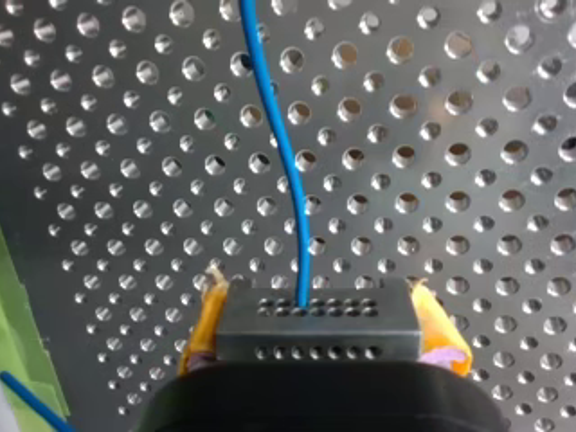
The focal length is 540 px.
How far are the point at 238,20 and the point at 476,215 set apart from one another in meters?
0.119

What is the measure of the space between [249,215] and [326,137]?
2.00 inches

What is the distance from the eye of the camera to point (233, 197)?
239mm

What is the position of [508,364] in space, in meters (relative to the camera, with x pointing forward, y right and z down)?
(0.248, 0.103, 0.069)

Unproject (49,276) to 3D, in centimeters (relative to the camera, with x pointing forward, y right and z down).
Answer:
(28.6, -12.3, 3.1)

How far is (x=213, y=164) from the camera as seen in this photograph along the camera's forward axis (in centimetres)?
23.7

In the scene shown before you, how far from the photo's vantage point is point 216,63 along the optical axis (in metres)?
0.213

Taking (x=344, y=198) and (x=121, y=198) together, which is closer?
(x=344, y=198)

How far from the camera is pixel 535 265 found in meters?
0.223

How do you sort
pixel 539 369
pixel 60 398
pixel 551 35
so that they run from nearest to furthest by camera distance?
pixel 551 35 < pixel 539 369 < pixel 60 398

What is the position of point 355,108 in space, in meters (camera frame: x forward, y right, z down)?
(0.209, 0.026, -0.041)

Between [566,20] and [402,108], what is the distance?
60mm

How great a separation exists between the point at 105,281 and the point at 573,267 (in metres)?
0.218

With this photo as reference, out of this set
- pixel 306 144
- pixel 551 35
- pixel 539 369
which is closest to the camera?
pixel 551 35

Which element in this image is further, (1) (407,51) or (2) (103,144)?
(2) (103,144)

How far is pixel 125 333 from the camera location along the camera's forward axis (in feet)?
0.964

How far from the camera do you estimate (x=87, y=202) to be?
0.259m

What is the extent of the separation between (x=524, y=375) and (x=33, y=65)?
25.8 centimetres

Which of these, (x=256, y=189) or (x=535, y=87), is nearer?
(x=535, y=87)

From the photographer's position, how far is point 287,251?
0.245 metres

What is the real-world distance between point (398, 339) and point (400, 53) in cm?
12.7

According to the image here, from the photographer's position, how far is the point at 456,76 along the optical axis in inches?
7.68

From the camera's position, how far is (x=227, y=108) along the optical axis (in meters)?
0.221
